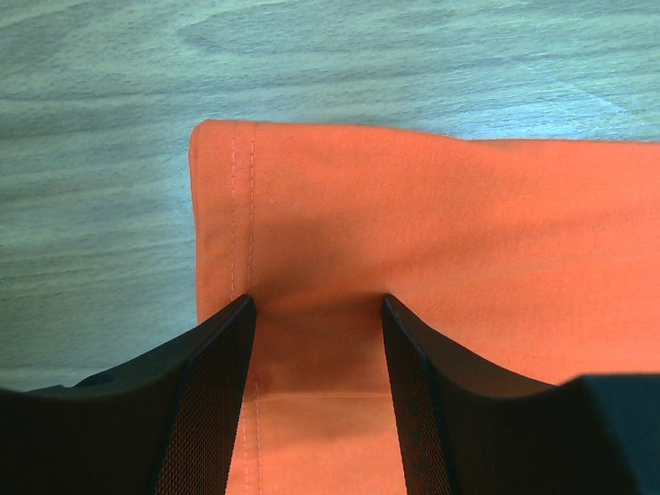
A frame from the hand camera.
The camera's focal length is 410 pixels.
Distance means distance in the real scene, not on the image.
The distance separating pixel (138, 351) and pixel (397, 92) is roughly 13.8 centimetres.
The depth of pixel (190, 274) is 15.2 centimetres.
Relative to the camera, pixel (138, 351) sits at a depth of 16.0 centimetres.
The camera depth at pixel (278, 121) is 13.8 centimetres.
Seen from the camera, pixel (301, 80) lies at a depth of 13.5 centimetres.
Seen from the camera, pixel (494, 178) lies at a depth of 13.6 centimetres.
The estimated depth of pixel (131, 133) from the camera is 14.0 centimetres.
